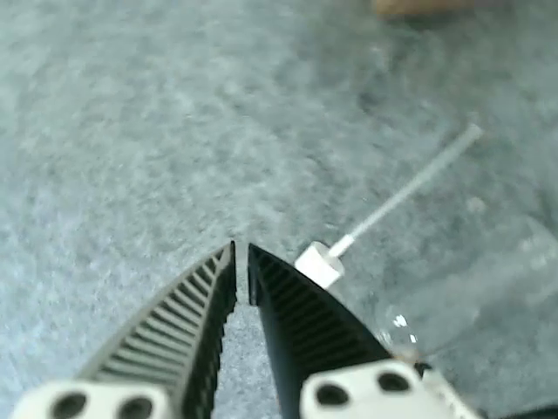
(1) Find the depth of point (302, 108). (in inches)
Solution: approximately 8.2 inches
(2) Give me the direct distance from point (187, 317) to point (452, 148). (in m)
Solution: approximately 0.168 meters
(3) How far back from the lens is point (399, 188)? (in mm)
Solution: approximately 216 millimeters
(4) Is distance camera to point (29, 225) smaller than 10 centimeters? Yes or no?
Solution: no
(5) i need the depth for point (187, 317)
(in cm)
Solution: approximately 9.8 centimeters
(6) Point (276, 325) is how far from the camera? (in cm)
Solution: approximately 9.9 centimeters
